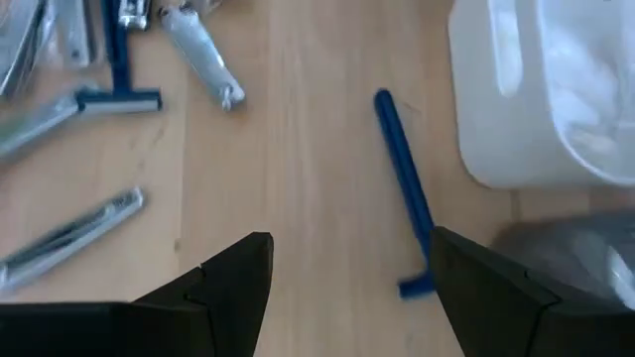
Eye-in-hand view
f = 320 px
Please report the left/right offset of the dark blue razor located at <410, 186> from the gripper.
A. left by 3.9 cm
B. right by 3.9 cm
B
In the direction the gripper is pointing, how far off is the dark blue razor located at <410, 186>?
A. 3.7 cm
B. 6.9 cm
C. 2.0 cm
B
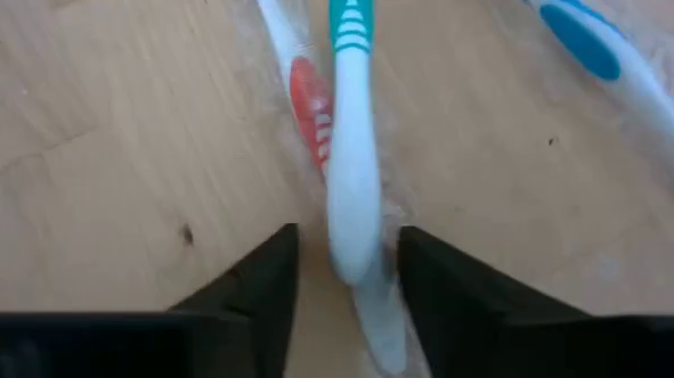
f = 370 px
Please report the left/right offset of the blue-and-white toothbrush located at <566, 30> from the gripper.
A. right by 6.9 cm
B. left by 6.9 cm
A
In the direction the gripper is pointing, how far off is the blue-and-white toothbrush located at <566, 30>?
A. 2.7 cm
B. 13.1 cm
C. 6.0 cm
A
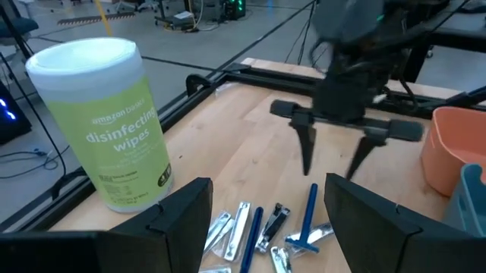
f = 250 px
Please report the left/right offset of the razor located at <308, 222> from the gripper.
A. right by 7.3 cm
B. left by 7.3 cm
A
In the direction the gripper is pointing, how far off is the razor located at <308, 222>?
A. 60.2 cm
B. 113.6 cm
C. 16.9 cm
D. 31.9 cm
C
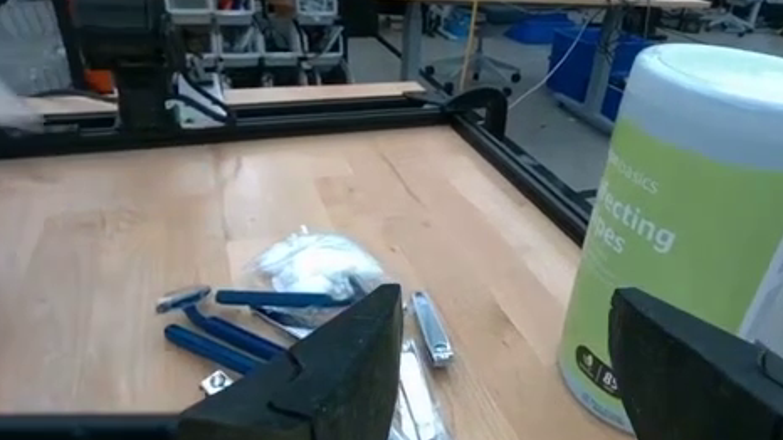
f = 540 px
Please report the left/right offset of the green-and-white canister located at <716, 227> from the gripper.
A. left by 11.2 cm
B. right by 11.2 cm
B
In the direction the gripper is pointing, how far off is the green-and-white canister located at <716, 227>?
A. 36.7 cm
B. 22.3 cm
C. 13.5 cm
C
